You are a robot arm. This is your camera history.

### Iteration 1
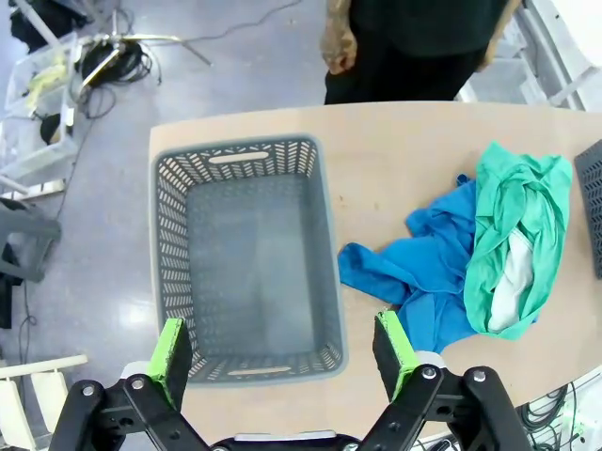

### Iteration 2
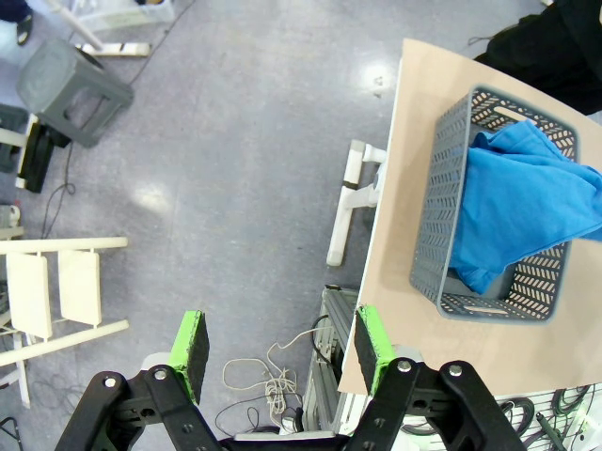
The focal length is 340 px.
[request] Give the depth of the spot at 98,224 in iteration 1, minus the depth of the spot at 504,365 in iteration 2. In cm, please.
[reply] 86.4 centimetres.
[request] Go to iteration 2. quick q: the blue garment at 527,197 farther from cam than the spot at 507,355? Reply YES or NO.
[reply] NO.
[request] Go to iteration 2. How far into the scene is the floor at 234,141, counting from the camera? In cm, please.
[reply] 132.8 centimetres.
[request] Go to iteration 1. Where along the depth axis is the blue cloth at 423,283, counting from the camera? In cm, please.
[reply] 46.3 centimetres.
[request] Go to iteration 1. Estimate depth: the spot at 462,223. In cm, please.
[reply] 46.2 centimetres.
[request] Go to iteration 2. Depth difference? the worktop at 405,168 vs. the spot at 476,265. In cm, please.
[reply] 8.8 centimetres.
